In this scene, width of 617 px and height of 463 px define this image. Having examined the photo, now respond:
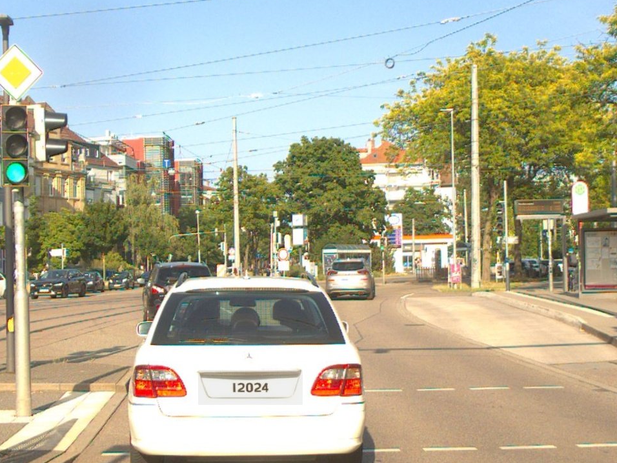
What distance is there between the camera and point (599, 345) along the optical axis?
60.4 feet

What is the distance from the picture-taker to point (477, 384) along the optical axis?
13.6 meters

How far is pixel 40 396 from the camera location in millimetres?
12420

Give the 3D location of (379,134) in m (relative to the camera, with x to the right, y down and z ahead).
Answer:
(4.01, -5.24, 59.59)

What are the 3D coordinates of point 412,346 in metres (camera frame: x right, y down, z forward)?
(1.98, 2.08, 19.89)

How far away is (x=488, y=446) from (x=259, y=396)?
2962 millimetres

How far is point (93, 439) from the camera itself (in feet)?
31.4

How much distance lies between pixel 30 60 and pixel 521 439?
20.3 ft

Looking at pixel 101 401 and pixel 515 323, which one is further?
pixel 515 323

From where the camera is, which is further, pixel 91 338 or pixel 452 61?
pixel 452 61

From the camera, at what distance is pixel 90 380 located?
13237 millimetres

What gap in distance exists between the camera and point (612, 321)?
22.2m

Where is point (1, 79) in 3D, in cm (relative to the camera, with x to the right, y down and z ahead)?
(-323, -152, 1088)

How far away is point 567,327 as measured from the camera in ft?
73.7

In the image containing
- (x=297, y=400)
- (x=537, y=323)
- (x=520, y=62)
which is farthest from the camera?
(x=520, y=62)

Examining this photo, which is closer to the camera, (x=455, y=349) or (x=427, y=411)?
(x=427, y=411)

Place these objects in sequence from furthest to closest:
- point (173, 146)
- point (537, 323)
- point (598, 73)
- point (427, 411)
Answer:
point (598, 73), point (173, 146), point (537, 323), point (427, 411)

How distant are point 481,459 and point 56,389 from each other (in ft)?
20.6

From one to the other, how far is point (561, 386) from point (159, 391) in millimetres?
7808

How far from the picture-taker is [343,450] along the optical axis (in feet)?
22.4

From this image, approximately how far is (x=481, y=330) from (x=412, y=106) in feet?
121

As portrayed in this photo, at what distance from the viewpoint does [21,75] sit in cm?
1092

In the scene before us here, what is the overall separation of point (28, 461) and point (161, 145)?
35.1m
